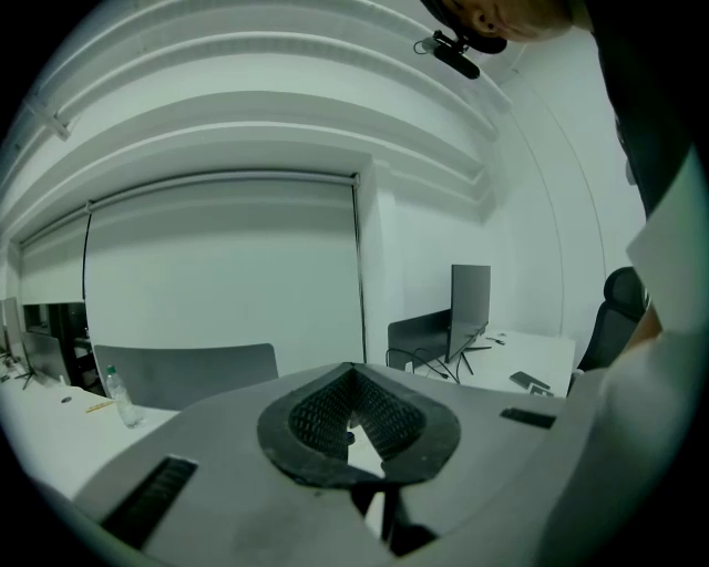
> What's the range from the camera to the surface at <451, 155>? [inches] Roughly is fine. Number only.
36
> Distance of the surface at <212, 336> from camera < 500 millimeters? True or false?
false
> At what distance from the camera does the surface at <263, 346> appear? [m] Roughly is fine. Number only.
0.47
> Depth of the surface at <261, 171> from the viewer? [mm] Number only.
681
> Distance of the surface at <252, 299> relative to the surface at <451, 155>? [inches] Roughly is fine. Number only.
60
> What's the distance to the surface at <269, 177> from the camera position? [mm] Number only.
713
